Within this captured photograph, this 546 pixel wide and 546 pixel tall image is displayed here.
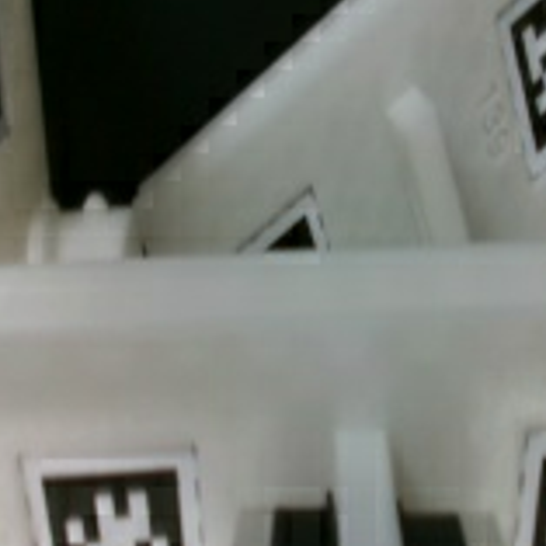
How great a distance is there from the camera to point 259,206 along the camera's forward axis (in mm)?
131

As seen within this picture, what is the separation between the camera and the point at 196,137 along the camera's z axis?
133 mm

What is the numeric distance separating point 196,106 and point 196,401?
2.81 inches

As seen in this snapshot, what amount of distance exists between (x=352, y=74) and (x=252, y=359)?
0.213 ft

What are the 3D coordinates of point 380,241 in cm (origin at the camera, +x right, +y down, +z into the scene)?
(2.6, -0.4, 13.2)

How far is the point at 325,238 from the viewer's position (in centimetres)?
13.2

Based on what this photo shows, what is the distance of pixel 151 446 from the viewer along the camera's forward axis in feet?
0.252

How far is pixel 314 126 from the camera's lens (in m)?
0.127

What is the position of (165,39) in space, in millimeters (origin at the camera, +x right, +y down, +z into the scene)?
(-26, -32, 135)

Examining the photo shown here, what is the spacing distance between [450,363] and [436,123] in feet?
0.154

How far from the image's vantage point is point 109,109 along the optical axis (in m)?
0.138

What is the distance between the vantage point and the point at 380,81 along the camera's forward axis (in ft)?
0.411

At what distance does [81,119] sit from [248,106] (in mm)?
41

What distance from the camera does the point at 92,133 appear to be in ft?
0.455

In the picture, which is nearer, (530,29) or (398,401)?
(398,401)

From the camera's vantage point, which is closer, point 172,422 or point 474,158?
point 172,422

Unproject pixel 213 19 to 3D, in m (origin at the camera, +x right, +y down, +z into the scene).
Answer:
(-0.014, -0.034, 0.134)

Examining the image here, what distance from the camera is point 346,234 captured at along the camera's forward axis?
0.432 ft

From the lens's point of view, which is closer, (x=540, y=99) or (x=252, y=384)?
(x=252, y=384)

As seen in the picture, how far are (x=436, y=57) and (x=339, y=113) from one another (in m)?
0.024
